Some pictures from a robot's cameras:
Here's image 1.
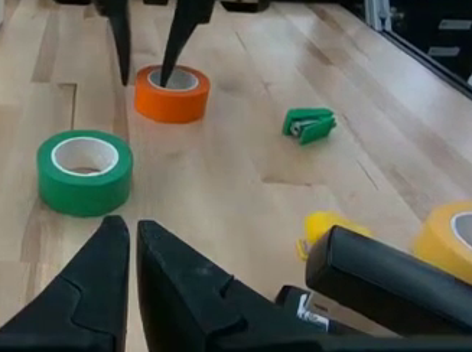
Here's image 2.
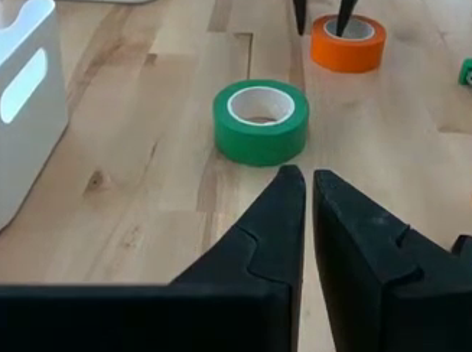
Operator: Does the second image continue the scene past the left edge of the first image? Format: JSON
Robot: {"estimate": "yes"}
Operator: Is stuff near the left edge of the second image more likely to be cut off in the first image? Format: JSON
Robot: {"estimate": "yes"}
